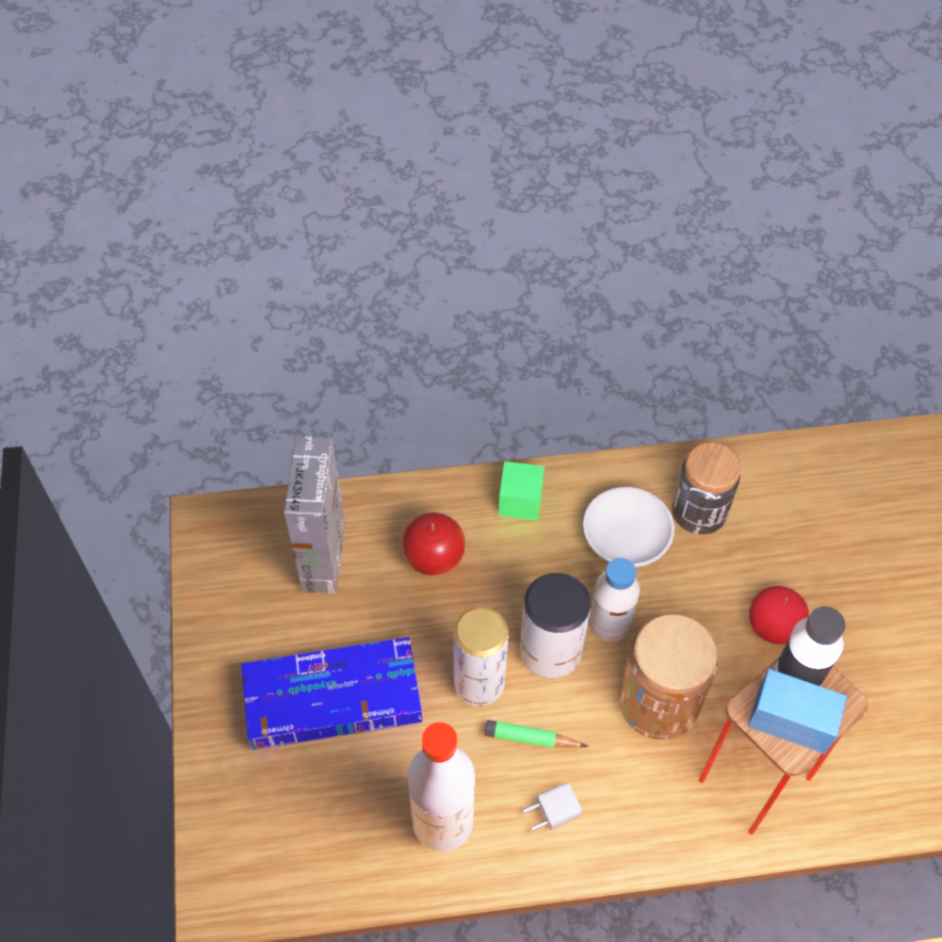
How far does the bowl at (628, 526) lie from the point of view of this shot? (Unit: m)
1.47

I want to know how far the box at (315, 513) is from the camera. (Unit: m)
1.28

Depth to the marker at (528, 735), please. (Unit: m)
1.32

In three-dimensional space, how far apart are point (515, 485) and point (612, 586)? (Unit: m)
0.19

From where this photo was taken, how far away is point (506, 452)? (Unit: m)
2.61

Checking: how far is point (464, 779) from my camera right now? (Unit: m)
1.16

